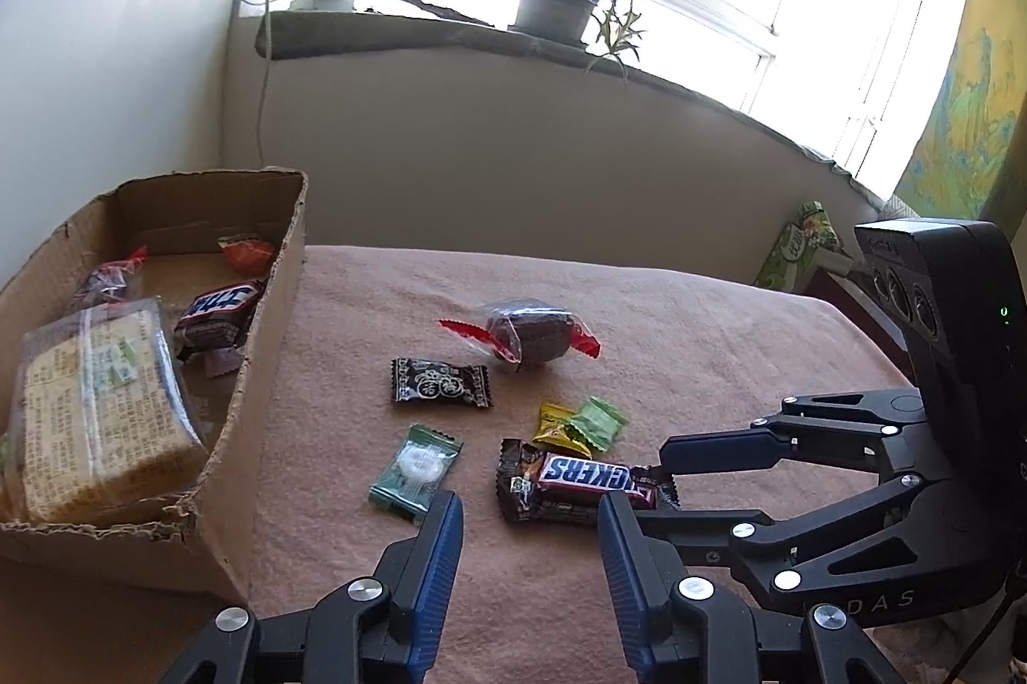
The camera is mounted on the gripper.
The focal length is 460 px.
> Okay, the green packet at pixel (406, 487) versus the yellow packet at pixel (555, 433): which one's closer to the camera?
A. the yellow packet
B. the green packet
B
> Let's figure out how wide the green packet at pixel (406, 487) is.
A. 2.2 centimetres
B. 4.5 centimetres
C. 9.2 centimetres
A
